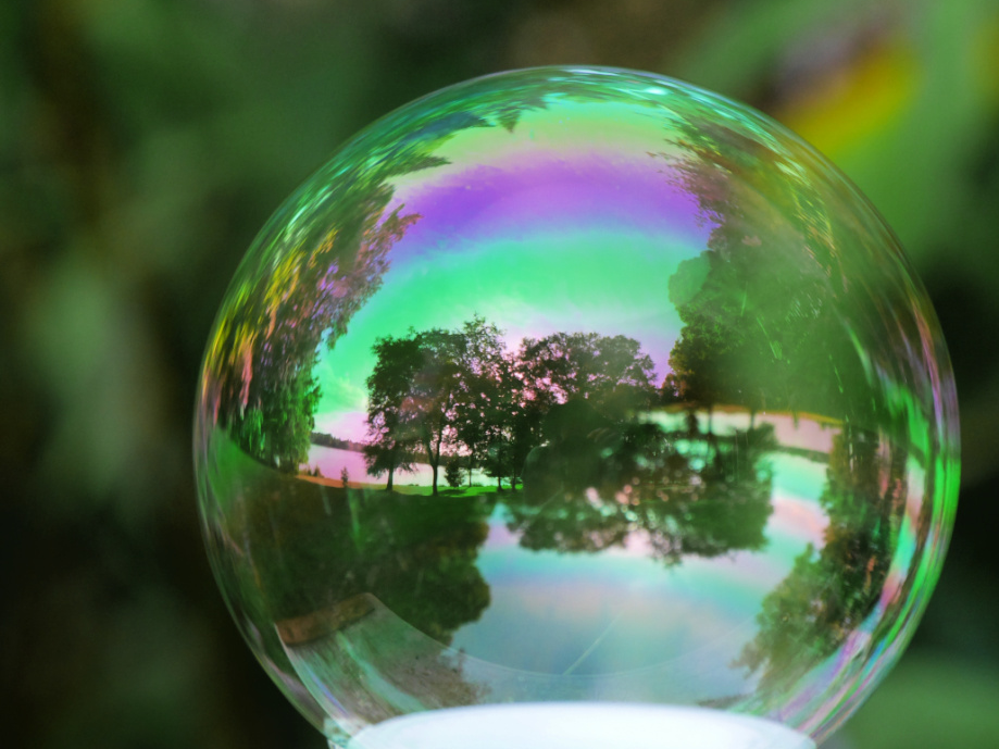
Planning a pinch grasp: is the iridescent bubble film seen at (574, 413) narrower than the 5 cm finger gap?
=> No
